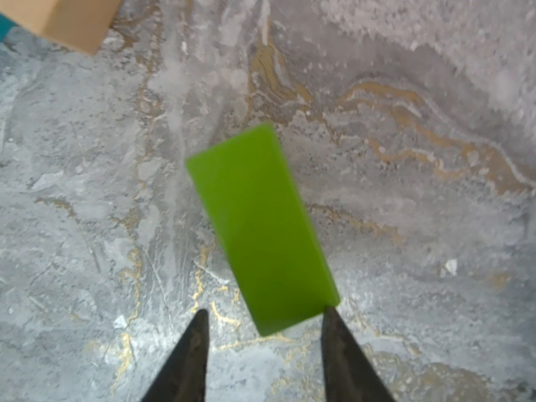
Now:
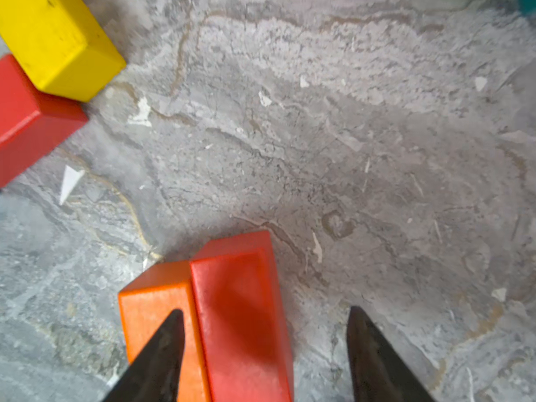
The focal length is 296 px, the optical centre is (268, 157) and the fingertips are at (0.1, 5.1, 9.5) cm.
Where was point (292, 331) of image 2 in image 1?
out of view
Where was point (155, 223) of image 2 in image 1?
out of view
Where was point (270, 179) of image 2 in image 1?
out of view
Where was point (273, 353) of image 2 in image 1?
out of view
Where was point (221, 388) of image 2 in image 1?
out of view
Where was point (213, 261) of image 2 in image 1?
out of view
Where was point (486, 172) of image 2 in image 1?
[42, 229]
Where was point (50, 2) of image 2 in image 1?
out of view
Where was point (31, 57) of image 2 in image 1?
out of view
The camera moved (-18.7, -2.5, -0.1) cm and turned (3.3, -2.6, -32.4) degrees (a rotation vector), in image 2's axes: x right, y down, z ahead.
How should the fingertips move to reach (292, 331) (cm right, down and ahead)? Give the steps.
Match in image 1: out of view, so can't triangulate
Estimated depth ≈ 13.7 cm
Right of the camera ≈ 1.1 cm
Down from the camera ≈ 7.5 cm
From the fingertips = (right, down, depth) - fingertips = (1.1, 7.5, 13.7) - (0.1, 5.1, 9.5) = (1.0, 2.4, 4.2) cm
Between the fingers? no
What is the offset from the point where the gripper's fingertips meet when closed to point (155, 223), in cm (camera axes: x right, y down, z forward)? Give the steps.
Match in image 1: out of view, so can't triangulate
Estimated depth ≈ 14.3 cm
Right of the camera ≈ -5.5 cm
Down from the camera ≈ 3.0 cm
From the fingertips = (right, down, depth) - fingertips = (-5.5, 3.0, 14.3) - (0.1, 5.1, 9.5) = (-5.6, -2.1, 4.8) cm
Between the fingers? no
